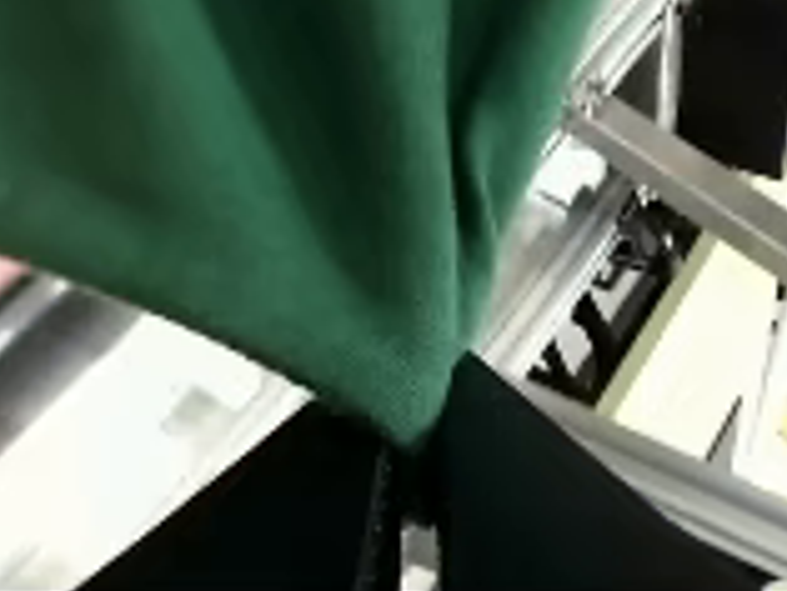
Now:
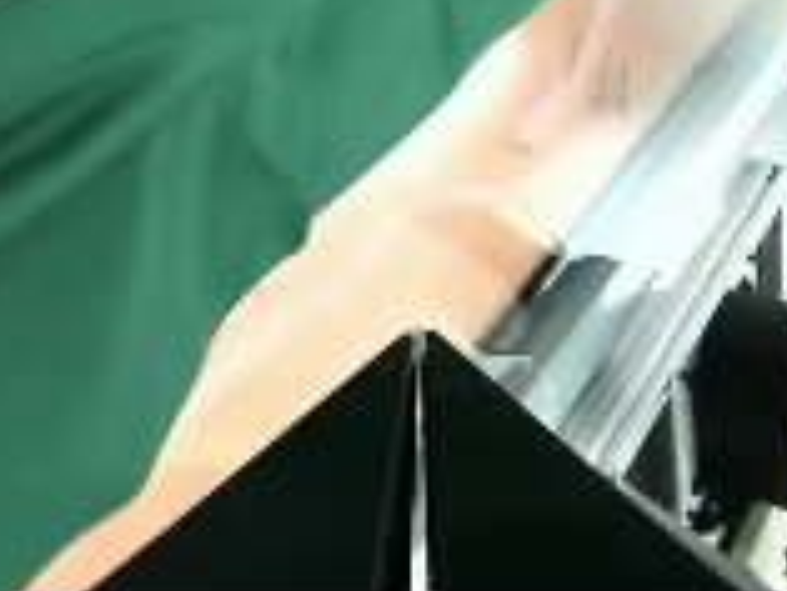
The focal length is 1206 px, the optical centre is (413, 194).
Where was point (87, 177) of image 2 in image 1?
out of view
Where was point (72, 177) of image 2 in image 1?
out of view
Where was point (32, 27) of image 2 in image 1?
out of view
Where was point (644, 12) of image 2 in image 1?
out of view
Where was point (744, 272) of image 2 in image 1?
out of view
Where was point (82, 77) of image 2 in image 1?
out of view
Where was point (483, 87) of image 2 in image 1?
out of view
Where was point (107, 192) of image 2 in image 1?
out of view
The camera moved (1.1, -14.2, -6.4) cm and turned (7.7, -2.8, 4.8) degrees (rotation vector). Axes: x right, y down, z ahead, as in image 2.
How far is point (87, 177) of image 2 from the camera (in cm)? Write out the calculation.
Match in image 1: out of view, so can't triangulate
Estimated depth ≈ 32.5 cm
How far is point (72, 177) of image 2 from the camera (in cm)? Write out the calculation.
Match in image 1: out of view, so can't triangulate
Estimated depth ≈ 32.1 cm
